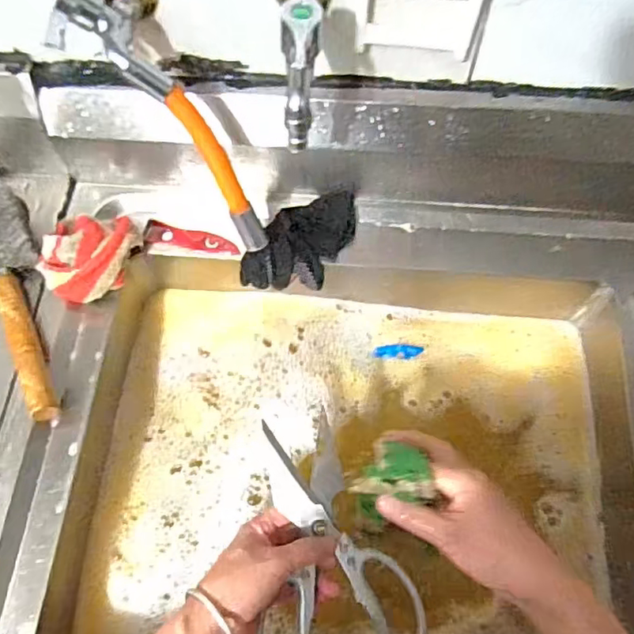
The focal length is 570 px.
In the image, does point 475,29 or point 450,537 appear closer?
point 450,537

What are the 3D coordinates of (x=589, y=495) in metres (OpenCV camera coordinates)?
(0.287, 0.189, 0.590)

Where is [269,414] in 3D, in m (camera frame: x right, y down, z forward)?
(-0.052, 0.107, 0.610)

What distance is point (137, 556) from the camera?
54.3cm

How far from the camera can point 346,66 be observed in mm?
545

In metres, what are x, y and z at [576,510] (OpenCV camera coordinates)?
(0.273, 0.204, 0.587)

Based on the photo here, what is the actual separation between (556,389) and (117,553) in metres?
0.499

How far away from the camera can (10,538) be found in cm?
46.7

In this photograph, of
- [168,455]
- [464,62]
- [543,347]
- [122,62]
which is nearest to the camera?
[122,62]

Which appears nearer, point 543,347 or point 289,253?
point 289,253

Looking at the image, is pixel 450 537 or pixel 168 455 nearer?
pixel 450 537

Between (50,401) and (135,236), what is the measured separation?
18.3 cm

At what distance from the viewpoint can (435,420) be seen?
616mm

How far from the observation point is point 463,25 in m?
0.486

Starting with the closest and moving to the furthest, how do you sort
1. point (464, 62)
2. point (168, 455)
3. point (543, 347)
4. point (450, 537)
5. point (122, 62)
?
1. point (450, 537)
2. point (122, 62)
3. point (464, 62)
4. point (168, 455)
5. point (543, 347)

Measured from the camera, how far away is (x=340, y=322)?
68.5 cm

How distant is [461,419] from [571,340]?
6.77 inches

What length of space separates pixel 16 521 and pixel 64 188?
38.1 centimetres

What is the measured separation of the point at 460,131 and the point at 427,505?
13.76 inches

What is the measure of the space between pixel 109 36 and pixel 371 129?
24.1 centimetres

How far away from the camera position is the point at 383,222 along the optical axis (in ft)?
2.048

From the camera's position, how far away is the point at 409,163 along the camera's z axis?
58.4 cm

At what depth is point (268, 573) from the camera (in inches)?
16.13
